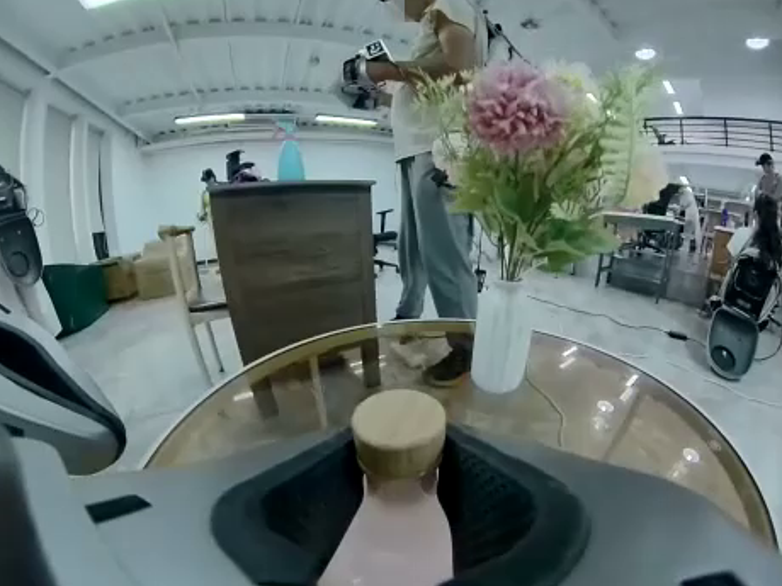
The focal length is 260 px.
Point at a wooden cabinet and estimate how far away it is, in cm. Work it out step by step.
Location: (300, 269)
Endpoints: (222, 274), (373, 266)
Size in the image = √((373 - 222)² + (274 - 266)²) = 151 px
Actual size ≈ 45.1 cm
Depth = focal length · actual size / size in the image = 260 · 45.1 / 151 = 77.7 cm
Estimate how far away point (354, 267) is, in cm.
80.2
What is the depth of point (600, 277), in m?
2.466
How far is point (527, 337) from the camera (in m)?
0.252
